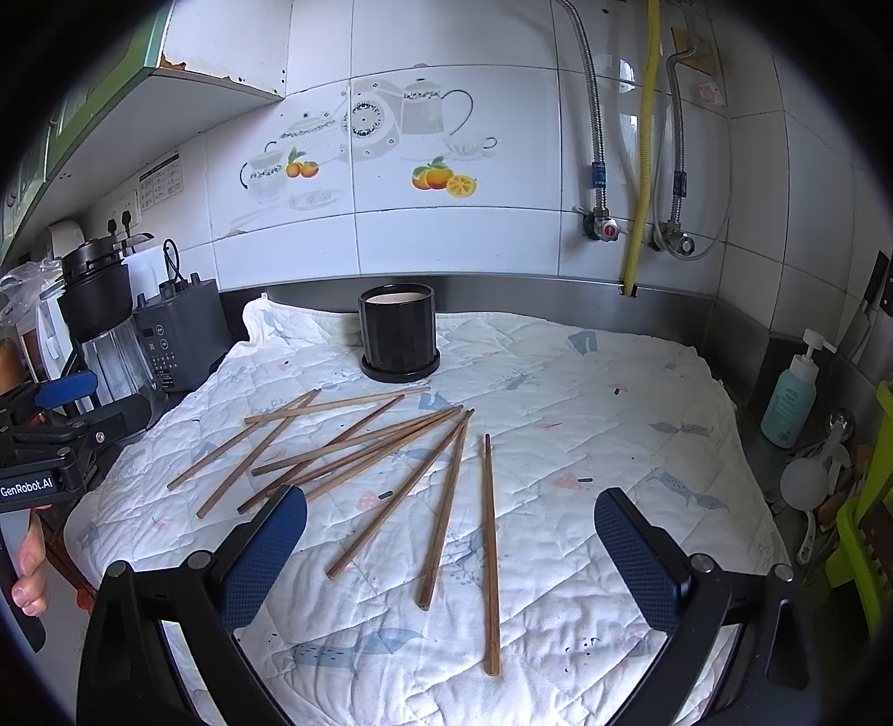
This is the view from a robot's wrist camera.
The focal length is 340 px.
> Tell me the width of the black holder at x=401, y=351 in the real world. Use a full sentence.
The real width of the black holder at x=401, y=351 is roughly 3.8 in.
> Find the depth of the black holder at x=401, y=351. Use a full sentence.
The distance between the lens and the black holder at x=401, y=351 is 17.2 in.
> the depth at the white quilted cloth at x=584, y=412? Use a full sentence.
The white quilted cloth at x=584, y=412 has a depth from the camera of 15.2 in.
